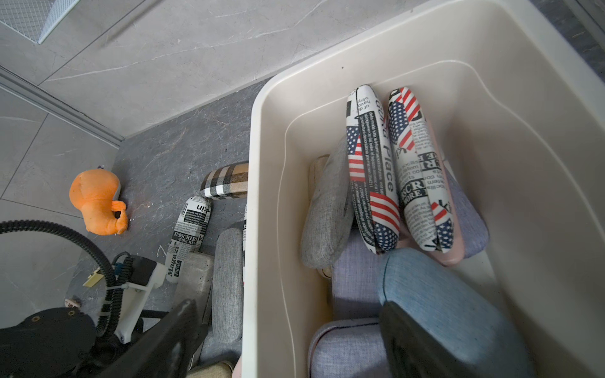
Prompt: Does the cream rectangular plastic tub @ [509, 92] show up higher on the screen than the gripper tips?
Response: yes

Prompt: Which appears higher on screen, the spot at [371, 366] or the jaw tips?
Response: the jaw tips

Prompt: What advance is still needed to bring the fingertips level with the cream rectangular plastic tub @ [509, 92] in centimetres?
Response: 11.5

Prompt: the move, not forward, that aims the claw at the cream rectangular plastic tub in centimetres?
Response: right 16.6, then up 7.7

